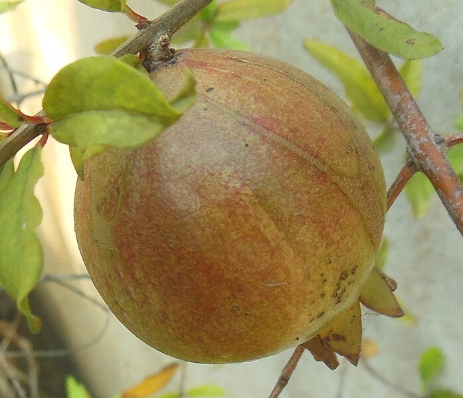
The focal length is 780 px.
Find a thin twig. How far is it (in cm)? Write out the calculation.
Pixel: (399, 184)
Opposite edges: (386, 208), (412, 164)
Span in pixels = sqrt((412 - 386)^2 + (208 - 164)^2) = 51 px
Actual span: about 1.4 cm
Distance = focal length * actual span / span in pixels = 780 * 1.4 / 51 = 21.4 cm
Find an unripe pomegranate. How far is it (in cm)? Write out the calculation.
Pixel: (234, 214)
Opposite edges: (133, 331), (338, 97)
Span in pixels = sqrt((338 - 133)^2 + (331 - 97)^2) = 311 px
Actual span: about 6.8 cm
Distance = focal length * actual span / span in pixels = 780 * 6.8 / 311 = 17.1 cm
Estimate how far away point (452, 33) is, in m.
0.290
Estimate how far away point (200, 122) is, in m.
0.166
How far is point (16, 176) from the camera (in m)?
0.171
